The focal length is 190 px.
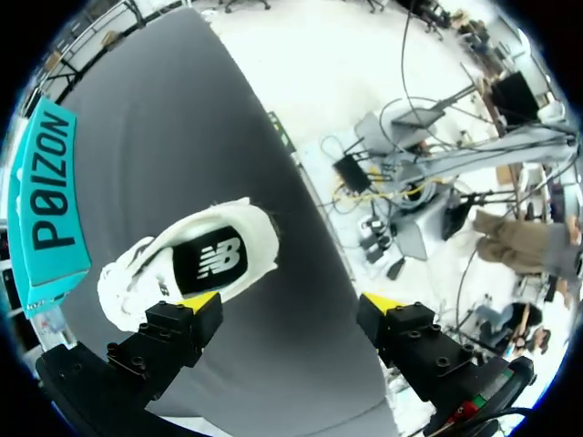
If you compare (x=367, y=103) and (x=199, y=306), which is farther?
(x=367, y=103)

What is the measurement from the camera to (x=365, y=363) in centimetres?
25.9

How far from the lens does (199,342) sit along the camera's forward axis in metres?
0.071

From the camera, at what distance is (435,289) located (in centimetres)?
115.4

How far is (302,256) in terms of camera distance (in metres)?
0.240

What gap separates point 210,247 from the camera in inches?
7.41

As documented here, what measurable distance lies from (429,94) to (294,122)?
4.791 ft

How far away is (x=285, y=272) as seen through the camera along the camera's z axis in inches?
9.36

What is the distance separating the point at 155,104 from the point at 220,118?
135 mm

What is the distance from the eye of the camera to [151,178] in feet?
0.696

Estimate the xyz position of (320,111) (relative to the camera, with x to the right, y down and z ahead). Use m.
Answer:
(0.165, -0.664, 0.997)

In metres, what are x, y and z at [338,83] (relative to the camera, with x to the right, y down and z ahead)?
(0.314, -0.955, 1.031)

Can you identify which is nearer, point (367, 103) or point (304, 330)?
point (304, 330)

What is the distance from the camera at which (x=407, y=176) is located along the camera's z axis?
859mm

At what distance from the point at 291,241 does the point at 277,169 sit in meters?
0.092

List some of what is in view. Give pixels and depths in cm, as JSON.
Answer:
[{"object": "shoe", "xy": [196, 259], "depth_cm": 18.5}]

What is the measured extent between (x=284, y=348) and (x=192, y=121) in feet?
1.157

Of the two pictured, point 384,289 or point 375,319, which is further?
point 384,289
